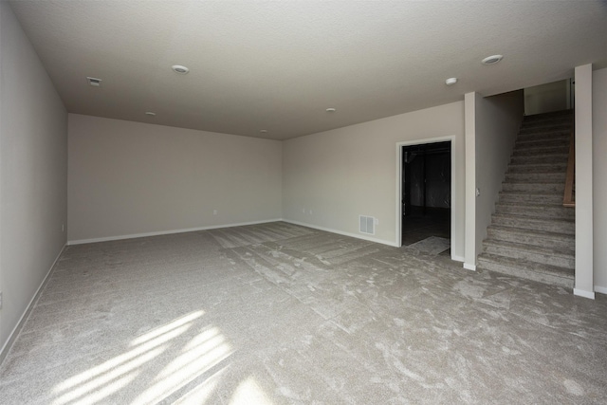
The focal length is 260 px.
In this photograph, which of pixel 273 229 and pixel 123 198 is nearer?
pixel 123 198

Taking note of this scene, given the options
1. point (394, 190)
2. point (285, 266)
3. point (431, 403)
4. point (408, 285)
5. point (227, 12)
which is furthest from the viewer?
point (394, 190)

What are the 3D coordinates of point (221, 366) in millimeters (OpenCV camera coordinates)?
(-548, 1097, 1710)

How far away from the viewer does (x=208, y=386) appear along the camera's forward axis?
154 centimetres

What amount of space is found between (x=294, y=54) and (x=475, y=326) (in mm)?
2980

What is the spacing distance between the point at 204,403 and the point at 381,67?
3283 mm

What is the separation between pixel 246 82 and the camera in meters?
3.22

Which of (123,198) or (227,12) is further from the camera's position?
(123,198)

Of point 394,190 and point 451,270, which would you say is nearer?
point 451,270

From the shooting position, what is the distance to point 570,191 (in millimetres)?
2934

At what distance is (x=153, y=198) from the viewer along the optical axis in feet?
18.9

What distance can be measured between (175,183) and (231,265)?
10.8 feet

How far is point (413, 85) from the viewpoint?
11.0 ft

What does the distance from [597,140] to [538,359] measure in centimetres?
275

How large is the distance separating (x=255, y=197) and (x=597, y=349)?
665 cm

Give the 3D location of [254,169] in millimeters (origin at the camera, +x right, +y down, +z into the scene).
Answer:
(-1396, -949, 7309)

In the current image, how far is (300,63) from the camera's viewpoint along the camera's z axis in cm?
271

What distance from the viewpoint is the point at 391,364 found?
5.67ft

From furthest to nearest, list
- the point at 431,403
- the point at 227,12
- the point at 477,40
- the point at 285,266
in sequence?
1. the point at 285,266
2. the point at 477,40
3. the point at 227,12
4. the point at 431,403

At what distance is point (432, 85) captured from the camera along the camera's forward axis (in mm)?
3355

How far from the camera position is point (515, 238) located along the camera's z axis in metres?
3.74

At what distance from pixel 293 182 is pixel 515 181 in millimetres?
4983

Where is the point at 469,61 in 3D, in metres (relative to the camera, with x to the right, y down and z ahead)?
(1.74, -1.49, 2.69)
